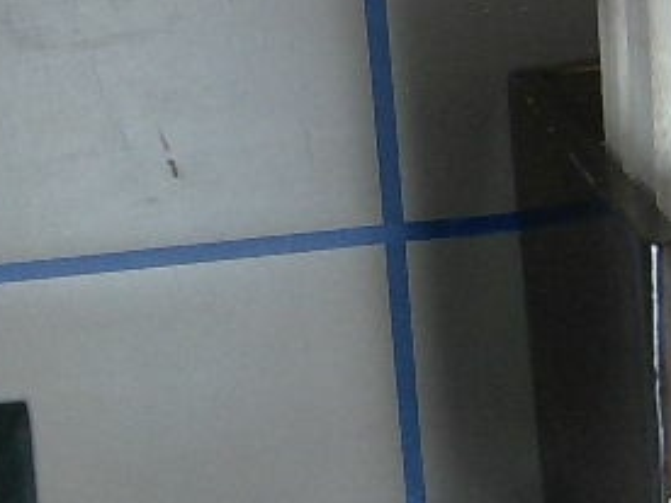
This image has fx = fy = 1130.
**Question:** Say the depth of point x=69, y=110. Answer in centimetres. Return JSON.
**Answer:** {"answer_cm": 51.0}

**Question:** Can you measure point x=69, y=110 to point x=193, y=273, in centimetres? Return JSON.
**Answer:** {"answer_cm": 9.7}

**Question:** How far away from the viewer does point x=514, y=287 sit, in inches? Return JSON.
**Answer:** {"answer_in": 21.6}

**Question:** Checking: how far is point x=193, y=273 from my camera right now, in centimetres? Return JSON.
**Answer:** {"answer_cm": 53.9}

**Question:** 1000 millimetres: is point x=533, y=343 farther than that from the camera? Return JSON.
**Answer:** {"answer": false}

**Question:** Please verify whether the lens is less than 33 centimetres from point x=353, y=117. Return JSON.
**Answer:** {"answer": false}

